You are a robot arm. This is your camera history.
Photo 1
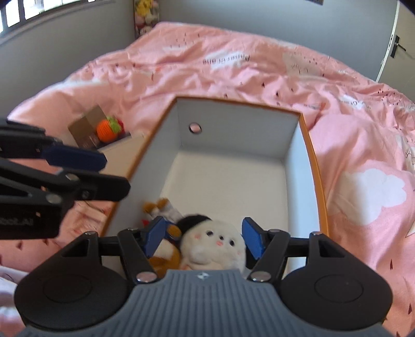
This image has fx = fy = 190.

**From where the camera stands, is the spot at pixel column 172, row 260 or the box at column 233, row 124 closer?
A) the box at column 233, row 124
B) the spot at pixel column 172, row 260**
B

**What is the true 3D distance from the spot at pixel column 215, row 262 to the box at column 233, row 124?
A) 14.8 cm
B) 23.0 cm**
B

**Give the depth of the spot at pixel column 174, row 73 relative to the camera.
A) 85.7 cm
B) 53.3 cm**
B

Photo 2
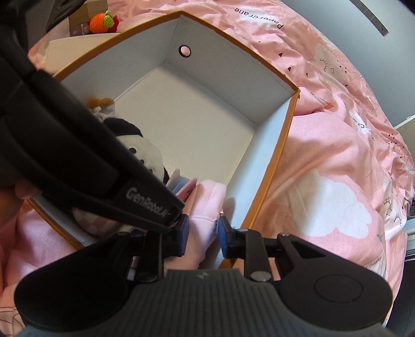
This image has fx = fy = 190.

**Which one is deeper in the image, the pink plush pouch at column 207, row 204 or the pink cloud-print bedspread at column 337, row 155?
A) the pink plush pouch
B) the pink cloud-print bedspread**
B

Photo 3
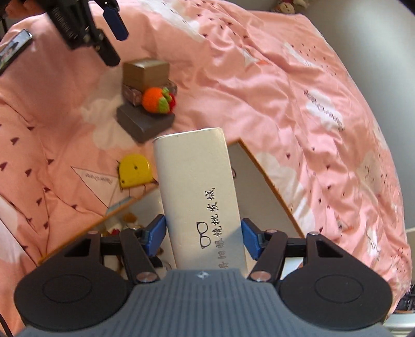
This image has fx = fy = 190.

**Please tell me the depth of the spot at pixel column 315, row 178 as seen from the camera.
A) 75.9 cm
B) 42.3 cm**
B

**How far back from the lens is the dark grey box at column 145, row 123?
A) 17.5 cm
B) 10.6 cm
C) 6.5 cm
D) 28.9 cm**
D

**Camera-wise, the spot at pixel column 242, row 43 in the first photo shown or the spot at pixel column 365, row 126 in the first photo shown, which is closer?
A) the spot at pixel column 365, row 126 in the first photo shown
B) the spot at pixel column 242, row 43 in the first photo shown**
A

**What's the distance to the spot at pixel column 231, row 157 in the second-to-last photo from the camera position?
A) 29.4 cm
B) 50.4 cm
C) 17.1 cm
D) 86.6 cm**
A

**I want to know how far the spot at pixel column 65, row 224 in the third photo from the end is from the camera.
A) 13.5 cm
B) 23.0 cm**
B

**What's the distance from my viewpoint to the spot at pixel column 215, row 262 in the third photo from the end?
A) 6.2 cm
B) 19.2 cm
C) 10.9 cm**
B

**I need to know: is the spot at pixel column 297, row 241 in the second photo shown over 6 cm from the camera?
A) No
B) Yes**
B

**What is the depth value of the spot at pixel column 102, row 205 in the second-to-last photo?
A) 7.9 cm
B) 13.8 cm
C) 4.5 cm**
C

